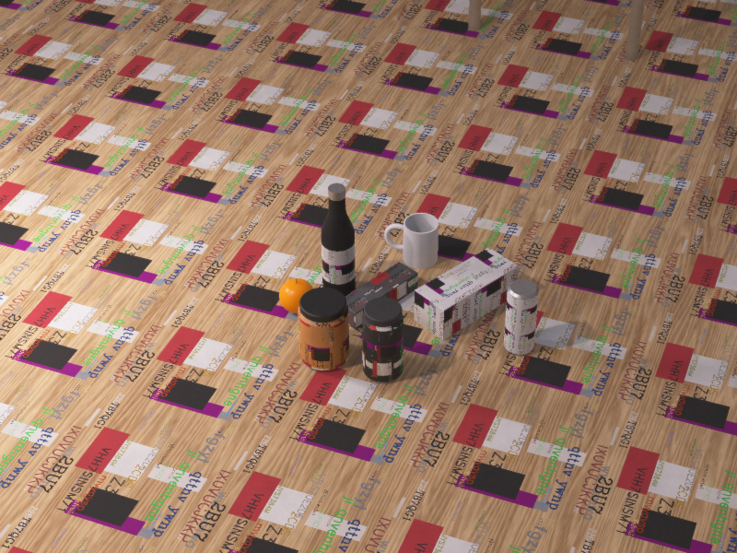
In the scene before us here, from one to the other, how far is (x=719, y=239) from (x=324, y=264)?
77.5cm

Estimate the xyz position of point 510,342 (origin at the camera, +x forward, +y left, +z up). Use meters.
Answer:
(2.444, -0.246, -0.114)

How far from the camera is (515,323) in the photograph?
7.917ft

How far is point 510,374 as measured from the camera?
242.1 centimetres

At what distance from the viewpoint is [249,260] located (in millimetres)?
2672

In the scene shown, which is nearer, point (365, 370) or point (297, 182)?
point (365, 370)

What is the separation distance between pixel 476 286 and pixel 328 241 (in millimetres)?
274

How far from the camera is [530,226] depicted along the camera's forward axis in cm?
275.0

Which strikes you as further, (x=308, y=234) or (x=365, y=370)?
(x=308, y=234)

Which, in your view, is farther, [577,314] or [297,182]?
[297,182]

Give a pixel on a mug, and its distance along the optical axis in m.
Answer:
[417,240], 2.606 m

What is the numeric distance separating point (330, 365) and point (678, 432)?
1.939ft

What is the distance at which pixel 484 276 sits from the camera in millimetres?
2518

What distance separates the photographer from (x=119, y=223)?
9.073 feet

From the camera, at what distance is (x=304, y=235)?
8.961 ft

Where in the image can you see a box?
(381, 285)

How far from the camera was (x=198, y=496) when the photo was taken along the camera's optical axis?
220.9 cm

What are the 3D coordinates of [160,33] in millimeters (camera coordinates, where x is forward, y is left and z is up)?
(3351, 492, 575)

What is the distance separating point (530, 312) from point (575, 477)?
309mm
